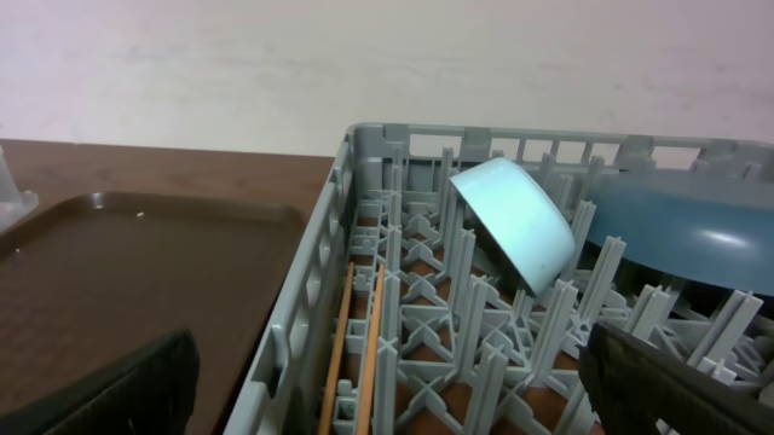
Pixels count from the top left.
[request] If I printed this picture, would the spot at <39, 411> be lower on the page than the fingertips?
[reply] Yes.
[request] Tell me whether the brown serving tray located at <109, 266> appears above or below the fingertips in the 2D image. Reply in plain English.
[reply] In the 2D image, the brown serving tray located at <109, 266> is above the fingertips.
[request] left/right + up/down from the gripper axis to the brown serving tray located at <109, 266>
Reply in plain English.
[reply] Move the gripper 26.5 centimetres left and 12.8 centimetres down.
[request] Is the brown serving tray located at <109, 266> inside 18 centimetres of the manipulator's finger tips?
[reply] No
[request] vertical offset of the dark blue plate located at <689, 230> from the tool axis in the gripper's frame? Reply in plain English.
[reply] The gripper's vertical error to the dark blue plate located at <689, 230>, expressed in its own frame, is 5.0 centimetres down.
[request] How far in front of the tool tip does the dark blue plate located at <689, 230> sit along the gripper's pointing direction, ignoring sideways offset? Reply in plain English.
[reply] I'd say 17.0 centimetres.
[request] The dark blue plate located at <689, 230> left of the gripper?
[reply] No
